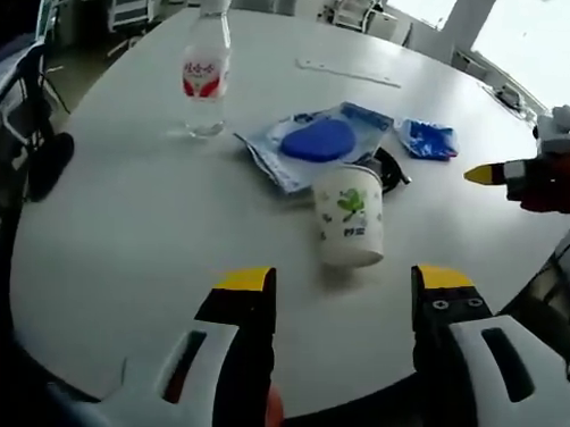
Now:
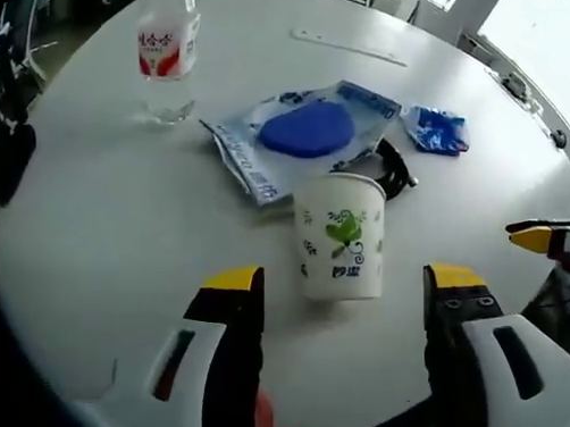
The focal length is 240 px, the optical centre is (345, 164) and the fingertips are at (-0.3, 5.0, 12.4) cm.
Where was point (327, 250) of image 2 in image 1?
[339, 217]
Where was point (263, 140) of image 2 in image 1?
[284, 149]
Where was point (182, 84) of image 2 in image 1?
[216, 106]
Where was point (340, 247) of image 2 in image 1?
[349, 214]
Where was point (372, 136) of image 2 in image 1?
[371, 144]
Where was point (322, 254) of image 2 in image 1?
[336, 220]
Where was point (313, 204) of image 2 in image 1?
[328, 188]
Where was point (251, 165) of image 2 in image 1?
[277, 166]
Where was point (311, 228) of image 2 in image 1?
[327, 204]
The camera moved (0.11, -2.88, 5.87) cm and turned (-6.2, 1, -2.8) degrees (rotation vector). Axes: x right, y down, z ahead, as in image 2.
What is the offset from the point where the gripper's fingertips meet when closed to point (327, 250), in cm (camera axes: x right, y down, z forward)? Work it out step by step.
In image 1: (339, 217)
Lens distortion: small
With the camera's turn undone = (339, 217) rotated by (6.2, -1, 2.8) degrees = (333, 190)
Shift in y = 190 - 250 = -60 px
Pixels from centre = 190 - 164 = 26 px
Depth = (focal length × move down - pixels from centre × move ahead) / shift = (240 × (-2.88) - 26 × 5.87) / (-60) = (-691.2 - 152.62) / (-60) = -843.82 / (-60) = 14.1 cm
Right of the camera ≈ -1.1 cm
Down from the camera ≈ 5.3 cm
From the fingertips = (right, down, depth) - fingertips = (-1.1, 5.3, 14.1) - (-0.3, 5.0, 12.4) = (-0.8, 0.3, 1.7) cm
Would closing now pinch that exact spot? no
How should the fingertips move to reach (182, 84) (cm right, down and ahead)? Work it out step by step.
In image 1: (216, 106)
Lens distortion: too large to triangulate
Depth ≈ 16.8 cm
Right of the camera ≈ -14.4 cm
Down from the camera ≈ -7.0 cm
From the fingertips = (right, down, depth) - fingertips = (-14.4, -7.0, 16.8) - (-0.3, 5.0, 12.4) = (-14.1, -12.0, 4.4) cm
Would closing now pinch that exact spot? no
